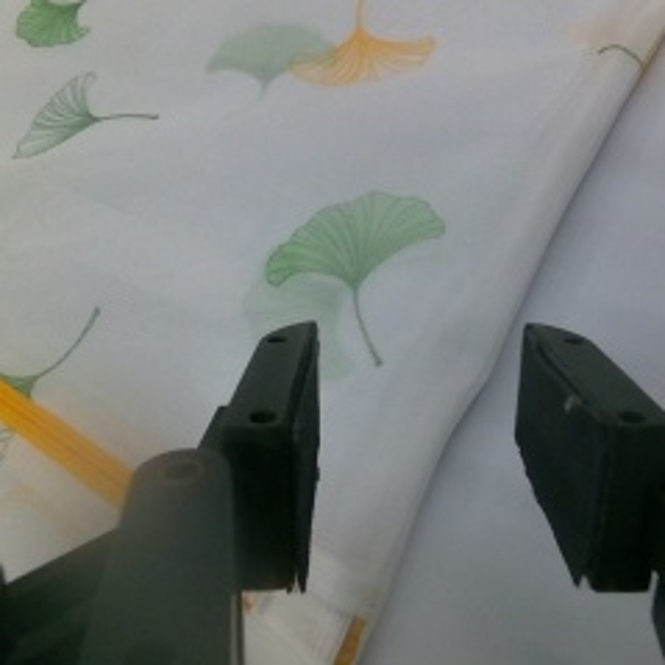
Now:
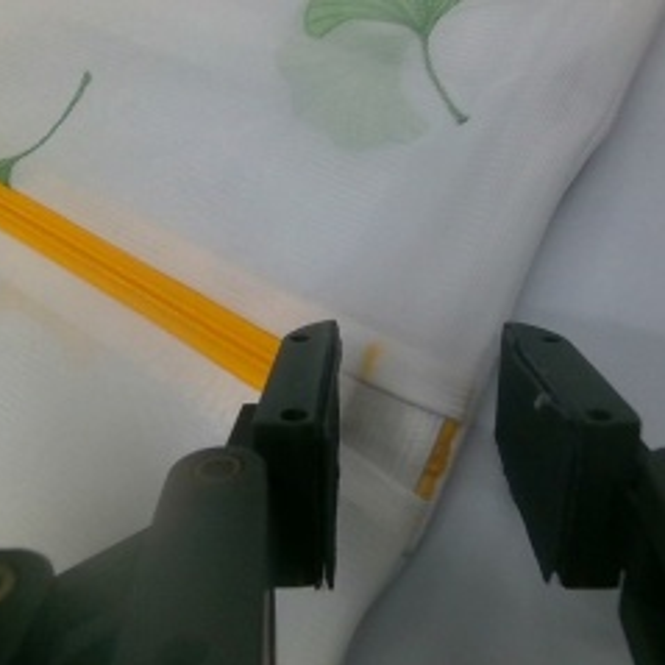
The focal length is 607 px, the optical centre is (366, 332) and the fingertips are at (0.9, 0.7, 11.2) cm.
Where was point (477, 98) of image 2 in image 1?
[390, 346]
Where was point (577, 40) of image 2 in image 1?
[455, 310]
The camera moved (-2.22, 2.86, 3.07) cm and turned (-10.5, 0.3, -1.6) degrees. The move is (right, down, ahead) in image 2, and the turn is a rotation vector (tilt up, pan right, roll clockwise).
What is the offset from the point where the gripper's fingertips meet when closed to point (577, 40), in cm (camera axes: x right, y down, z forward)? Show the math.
Same point in image 1: (455, 310)
Lens distortion: small
Corrected for the turn = (455, 310) rotated by (10.5, -0.3, 1.6) degrees = (456, 199)
Disparity in y = 199 - 40 = 159 px
Pixels from centre = 199 - 332 = -133 px
Depth = (focal length · move down - pixels from centre · move ahead) / disparity = (607 · 2.86 - (-133) · 3.07) / 159 = (1736.02 - (-408.31)) / 159 = 2144.33 / 159 = 13.5 cm
Right of the camera = (x - centre x) · depth / focal length = (577 - 366) · 13.5 / 607 = 4.7 cm
Down from the camera = (y - centre y) · depth / focal length = (40 - 332) · 13.5 / 607 = -6.5 cm
From the fingertips = (right, down, depth) - fingertips = (4.7, -6.5, 13.5) - (0.9, 0.7, 11.2) = (3.8, -7.2, 2.3) cm
Is that point where the fingertips would close? no
